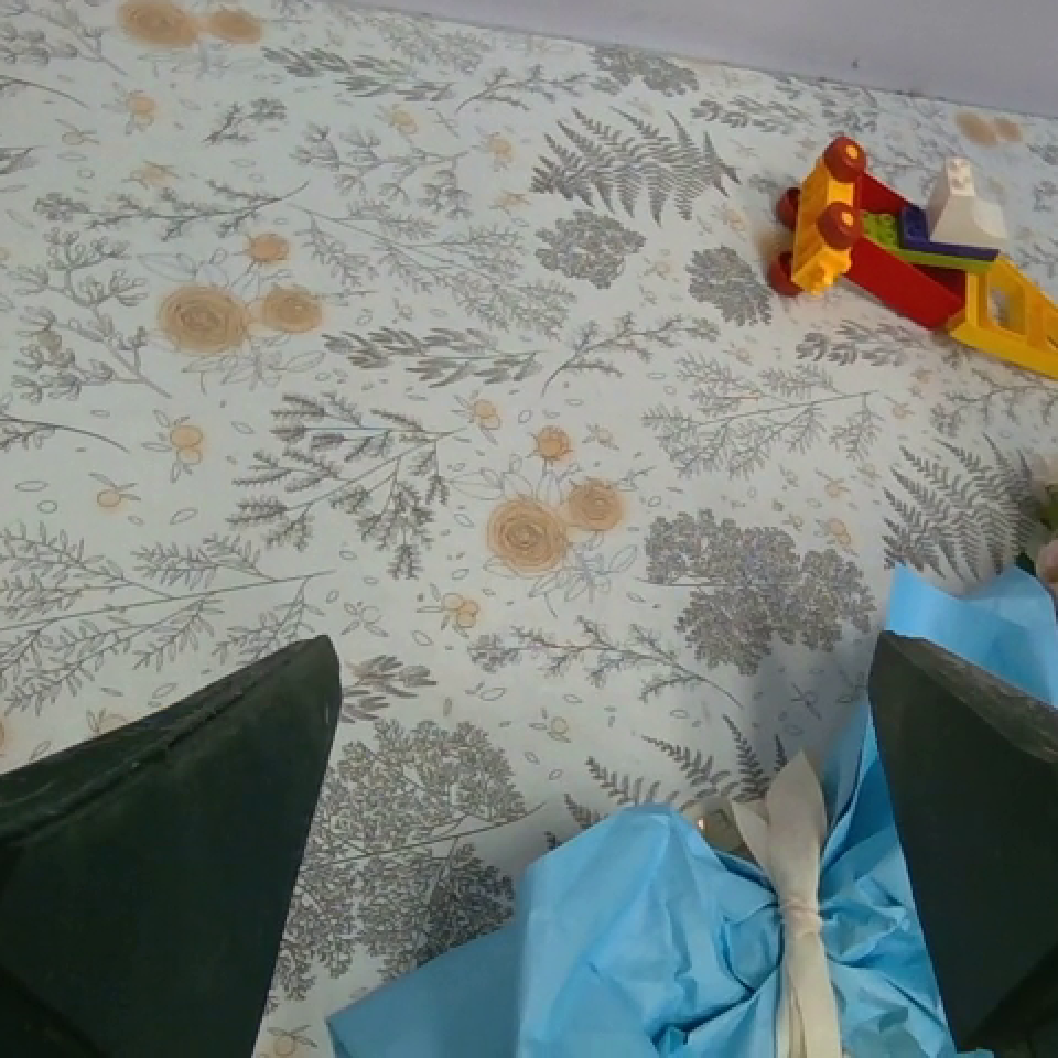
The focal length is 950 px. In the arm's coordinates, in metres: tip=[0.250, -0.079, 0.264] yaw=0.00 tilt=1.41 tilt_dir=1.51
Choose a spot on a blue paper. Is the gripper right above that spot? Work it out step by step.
Blue paper: pixel (629, 968)
Going straight down, the gripper lands at: (377, 908)
Error right in the image ≈ 0.080 m
Error up in the image ≈ -0.024 m
Image right, in the arm's axes = (cos(yaw), sin(yaw)) = (cos(0.00), sin(0.00)) = (1.000, 0.000)
Image up, in the arm's axes = (-sin(yaw), cos(yaw)) = (0.000, 1.000)
Move = error right × image right + error up × image up = 0.080 × (1.000, 0.000) + (-0.024) × (0.000, 1.000) = (0.080, -0.024) m
New position = tip + move = (0.250, -0.079) + (0.080, -0.024) = (0.330, -0.103) m
Length of the move = √(0.080² + (-0.024)²) = 0.084 m
Lined up (within 0.02 m)? 0.084 ≥ 0.02, so no
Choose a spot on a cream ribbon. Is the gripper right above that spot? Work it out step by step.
Cream ribbon: pixel (779, 821)
Going straight down, the gripper lands at: (377, 908)
Error right in the image ≈ 0.151 m
Error up in the image ≈ 0.035 m
Image right, in the arm's axes = (cos(yaw), sin(yaw)) = (cos(0.00), sin(0.00)) = (1.000, 0.000)
Image up, in the arm's axes = (-sin(yaw), cos(yaw)) = (0.000, 1.000)
Move = error right × image right + error up × image up = 0.151 × (1.000, 0.000) + 0.035 × (0.000, 1.000) = (0.151, 0.035) m
New position = tip + move = (0.250, -0.079) + (0.151, 0.035) = (0.401, -0.044) m
Length of the move = √(0.151² + 0.035²) = 0.155 m
Lined up (within 0.02 m)? 0.155 ≥ 0.02, so no
